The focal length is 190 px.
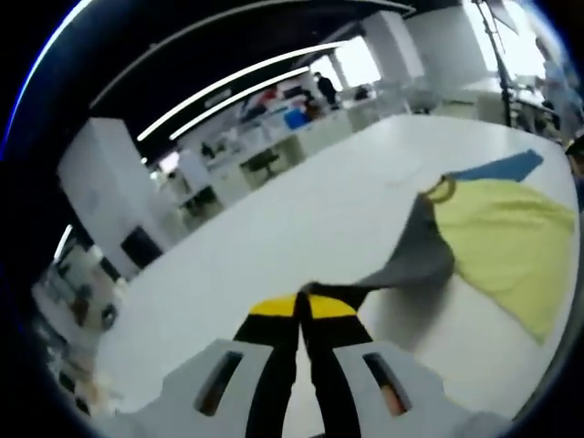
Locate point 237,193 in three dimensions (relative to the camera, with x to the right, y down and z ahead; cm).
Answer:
(-73.0, -22.5, 218.4)

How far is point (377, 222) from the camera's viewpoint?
0.427 m

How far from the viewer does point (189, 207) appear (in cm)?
299.4

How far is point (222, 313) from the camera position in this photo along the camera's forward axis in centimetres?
39.0

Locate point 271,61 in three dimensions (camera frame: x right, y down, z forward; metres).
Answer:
(-0.752, -3.968, 3.905)

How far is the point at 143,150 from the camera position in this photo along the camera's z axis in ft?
14.508

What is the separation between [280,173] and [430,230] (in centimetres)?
297.7

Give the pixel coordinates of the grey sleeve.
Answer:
[415, 251]

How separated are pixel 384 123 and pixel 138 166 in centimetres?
315.5

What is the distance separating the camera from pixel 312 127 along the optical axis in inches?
87.07

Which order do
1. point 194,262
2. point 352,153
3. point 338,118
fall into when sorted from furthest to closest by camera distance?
point 338,118 > point 352,153 > point 194,262

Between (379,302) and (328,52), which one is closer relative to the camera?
(379,302)

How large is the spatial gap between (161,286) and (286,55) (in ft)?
18.511

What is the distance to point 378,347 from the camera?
56mm

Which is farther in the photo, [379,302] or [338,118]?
[338,118]

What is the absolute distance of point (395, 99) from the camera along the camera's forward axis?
2.014 meters

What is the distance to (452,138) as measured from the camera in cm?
56.4

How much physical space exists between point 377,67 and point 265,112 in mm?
3786
